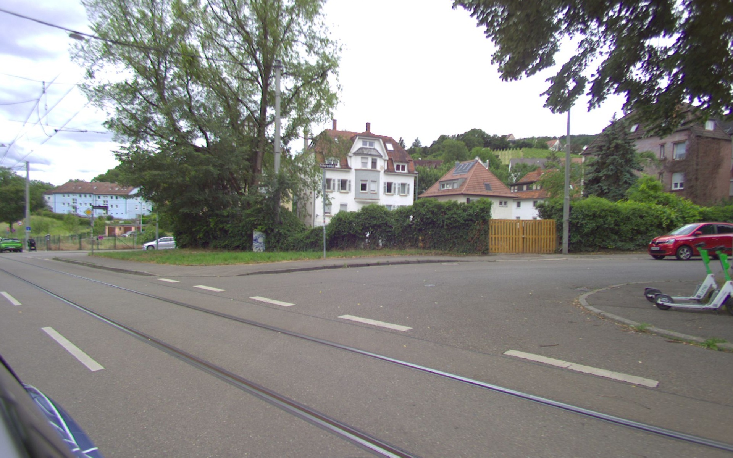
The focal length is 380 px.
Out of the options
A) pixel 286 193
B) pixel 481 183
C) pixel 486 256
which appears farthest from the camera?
pixel 481 183

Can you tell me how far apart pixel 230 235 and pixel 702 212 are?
2552 centimetres

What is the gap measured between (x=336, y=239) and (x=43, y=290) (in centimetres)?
1223

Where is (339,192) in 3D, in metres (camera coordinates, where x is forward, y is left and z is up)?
(49.26, 2.82, 4.49)

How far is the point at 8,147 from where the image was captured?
29924 millimetres

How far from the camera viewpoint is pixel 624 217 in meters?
19.2

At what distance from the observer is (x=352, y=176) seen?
164ft

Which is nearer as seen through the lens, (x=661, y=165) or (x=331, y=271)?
(x=331, y=271)

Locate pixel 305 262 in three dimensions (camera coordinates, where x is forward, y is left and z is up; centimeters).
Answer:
(1623, 234, -145)

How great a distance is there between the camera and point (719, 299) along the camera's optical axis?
635 cm

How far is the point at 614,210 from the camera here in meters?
19.1

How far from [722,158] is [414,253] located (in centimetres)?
4028

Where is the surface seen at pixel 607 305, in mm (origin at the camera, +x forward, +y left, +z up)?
(7422, -4816, -1480)

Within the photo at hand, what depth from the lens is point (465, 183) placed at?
190 ft

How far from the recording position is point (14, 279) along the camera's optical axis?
45.8 feet

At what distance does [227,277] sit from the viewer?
13481 mm

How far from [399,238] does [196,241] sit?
545 inches

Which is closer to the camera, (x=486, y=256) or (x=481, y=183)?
(x=486, y=256)

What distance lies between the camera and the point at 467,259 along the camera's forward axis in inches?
718

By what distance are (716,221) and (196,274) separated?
20691mm

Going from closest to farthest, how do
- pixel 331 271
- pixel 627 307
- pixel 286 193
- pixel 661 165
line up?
pixel 627 307 → pixel 331 271 → pixel 286 193 → pixel 661 165

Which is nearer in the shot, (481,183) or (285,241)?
(285,241)

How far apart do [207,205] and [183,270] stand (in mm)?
8929
